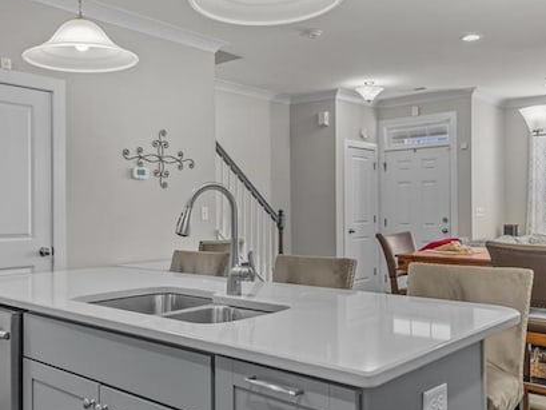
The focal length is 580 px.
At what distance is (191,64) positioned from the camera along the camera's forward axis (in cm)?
488

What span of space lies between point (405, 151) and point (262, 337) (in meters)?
7.00

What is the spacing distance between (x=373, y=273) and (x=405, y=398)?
270 inches

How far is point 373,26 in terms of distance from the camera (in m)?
4.71

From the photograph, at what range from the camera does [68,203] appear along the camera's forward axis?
155 inches

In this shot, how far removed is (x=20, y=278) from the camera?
95.8 inches

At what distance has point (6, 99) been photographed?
11.6ft

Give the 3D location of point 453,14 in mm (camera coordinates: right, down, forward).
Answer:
(1354, -1443, 4507)

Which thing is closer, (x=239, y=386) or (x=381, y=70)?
(x=239, y=386)

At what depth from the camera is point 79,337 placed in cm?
169

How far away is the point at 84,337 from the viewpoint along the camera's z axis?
5.50 ft

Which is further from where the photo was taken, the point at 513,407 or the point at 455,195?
the point at 455,195

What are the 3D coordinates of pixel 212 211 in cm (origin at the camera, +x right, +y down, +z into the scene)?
(-55, 6, 526)

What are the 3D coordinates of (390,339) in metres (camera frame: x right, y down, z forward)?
(0.27, 0.31, 1.36)

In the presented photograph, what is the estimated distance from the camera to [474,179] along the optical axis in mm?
7513

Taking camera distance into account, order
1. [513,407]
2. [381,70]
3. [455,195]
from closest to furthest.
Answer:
[513,407]
[381,70]
[455,195]

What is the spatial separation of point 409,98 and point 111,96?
4739mm

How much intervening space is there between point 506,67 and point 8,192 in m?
5.12

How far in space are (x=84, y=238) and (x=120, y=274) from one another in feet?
4.71

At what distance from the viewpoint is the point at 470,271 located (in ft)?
6.94

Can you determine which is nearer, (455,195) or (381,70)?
(381,70)

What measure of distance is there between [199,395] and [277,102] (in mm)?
6433

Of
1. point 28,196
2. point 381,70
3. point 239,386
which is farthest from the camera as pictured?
point 381,70
